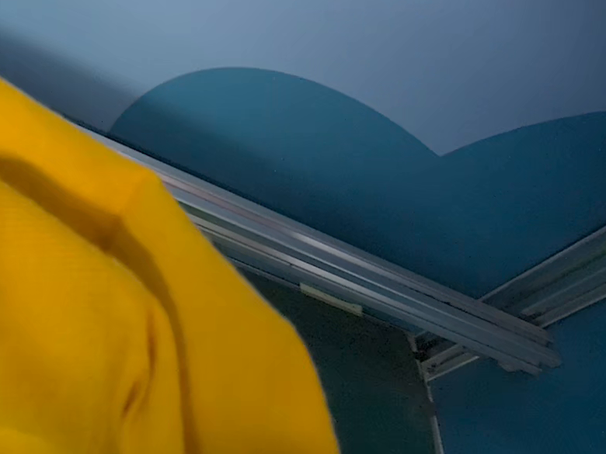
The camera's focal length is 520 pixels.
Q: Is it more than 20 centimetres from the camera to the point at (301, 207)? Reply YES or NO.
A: YES
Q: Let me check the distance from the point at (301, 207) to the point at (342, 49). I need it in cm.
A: approximately 15.7 centimetres
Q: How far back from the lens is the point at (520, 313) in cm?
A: approximately 57.9 centimetres
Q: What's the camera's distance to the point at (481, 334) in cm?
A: approximately 56.3 centimetres
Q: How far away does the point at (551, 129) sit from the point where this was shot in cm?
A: approximately 44.5 centimetres
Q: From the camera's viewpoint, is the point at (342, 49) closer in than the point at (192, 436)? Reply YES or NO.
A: NO
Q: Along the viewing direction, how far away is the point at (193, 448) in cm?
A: approximately 8.0 centimetres
